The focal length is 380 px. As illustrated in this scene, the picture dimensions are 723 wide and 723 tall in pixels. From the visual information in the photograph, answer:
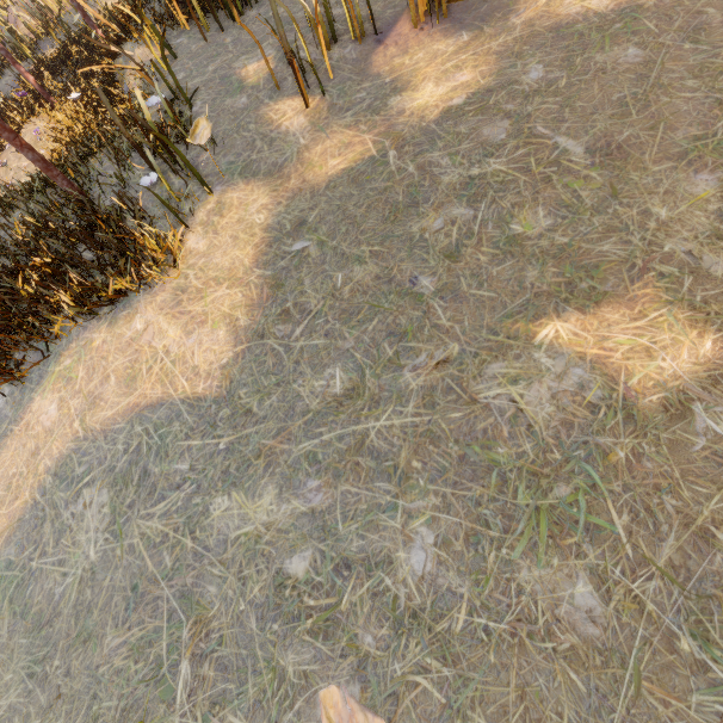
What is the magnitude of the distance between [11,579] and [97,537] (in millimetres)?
982

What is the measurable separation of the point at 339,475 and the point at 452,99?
14.4ft

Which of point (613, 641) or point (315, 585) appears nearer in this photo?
point (613, 641)

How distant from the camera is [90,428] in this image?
12.6 ft

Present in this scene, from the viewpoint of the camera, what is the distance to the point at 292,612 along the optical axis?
98.5 inches

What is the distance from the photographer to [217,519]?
2.98 m

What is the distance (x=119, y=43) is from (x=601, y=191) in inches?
436

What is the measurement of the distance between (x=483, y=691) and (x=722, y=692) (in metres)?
1.08

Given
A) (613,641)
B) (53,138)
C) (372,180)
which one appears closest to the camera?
(613,641)

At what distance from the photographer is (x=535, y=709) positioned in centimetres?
193

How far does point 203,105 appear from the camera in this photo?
19.8 feet

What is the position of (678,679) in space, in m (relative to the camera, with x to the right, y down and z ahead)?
(1.52, 1.52, 1.82)

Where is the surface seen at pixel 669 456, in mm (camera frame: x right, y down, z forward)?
(1802, 553, 2221)

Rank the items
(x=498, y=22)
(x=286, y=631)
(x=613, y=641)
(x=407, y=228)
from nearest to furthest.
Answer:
(x=613, y=641) → (x=286, y=631) → (x=407, y=228) → (x=498, y=22)

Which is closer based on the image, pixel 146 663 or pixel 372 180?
pixel 146 663

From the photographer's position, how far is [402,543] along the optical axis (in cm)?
247

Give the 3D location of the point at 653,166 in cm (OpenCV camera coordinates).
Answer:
(243, -162, 315)

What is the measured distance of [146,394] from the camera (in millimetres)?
3794

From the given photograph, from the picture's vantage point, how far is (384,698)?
7.04 feet

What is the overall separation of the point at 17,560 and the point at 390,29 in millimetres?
7871

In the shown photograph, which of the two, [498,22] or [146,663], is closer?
[146,663]

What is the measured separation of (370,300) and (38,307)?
154 inches

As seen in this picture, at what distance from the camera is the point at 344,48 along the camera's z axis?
225 inches
